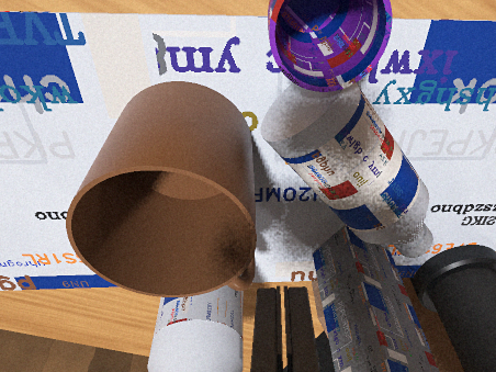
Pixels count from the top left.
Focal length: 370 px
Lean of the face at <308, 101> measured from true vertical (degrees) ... 0
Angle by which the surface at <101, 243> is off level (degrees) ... 90
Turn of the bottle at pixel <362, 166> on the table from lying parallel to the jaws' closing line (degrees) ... 54
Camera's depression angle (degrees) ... 53
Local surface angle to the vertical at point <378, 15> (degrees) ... 1
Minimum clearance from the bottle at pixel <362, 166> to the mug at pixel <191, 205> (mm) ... 12
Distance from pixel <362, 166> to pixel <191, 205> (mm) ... 139
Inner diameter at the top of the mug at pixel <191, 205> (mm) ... 92
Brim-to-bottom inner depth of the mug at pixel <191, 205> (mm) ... 92
